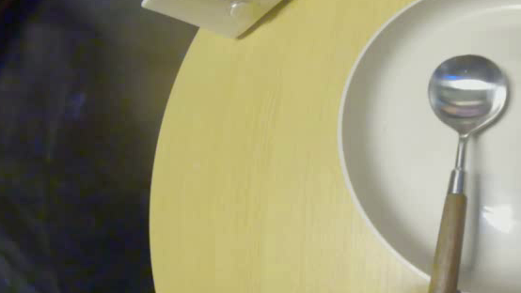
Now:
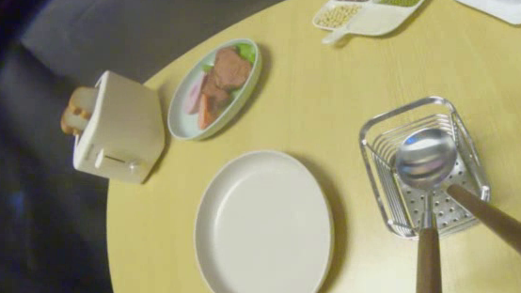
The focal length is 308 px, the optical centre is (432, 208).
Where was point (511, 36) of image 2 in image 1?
out of view
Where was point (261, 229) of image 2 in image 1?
[517, 105]
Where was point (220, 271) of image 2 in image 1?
[383, 171]
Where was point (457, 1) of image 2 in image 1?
out of view
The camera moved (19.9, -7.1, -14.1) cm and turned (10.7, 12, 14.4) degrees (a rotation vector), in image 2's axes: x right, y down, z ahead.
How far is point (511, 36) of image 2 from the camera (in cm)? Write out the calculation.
In image 1: out of view, so can't triangulate
Depth by eye ≈ 35.4 cm
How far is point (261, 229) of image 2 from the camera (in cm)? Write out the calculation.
In image 1: (517, 105)
Lens distortion: too large to triangulate
Depth by eye ≈ 32.4 cm
